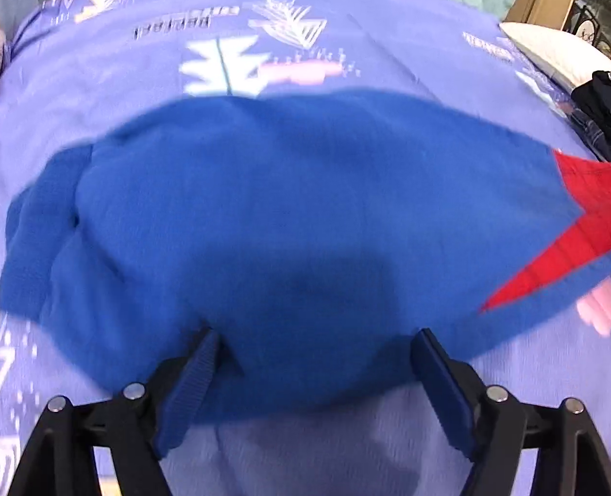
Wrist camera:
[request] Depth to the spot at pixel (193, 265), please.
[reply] It's roughly 11.8cm from the lens.
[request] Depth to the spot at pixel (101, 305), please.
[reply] It's roughly 10.5cm from the lens.
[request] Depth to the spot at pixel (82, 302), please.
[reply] It's roughly 10.2cm from the lens.
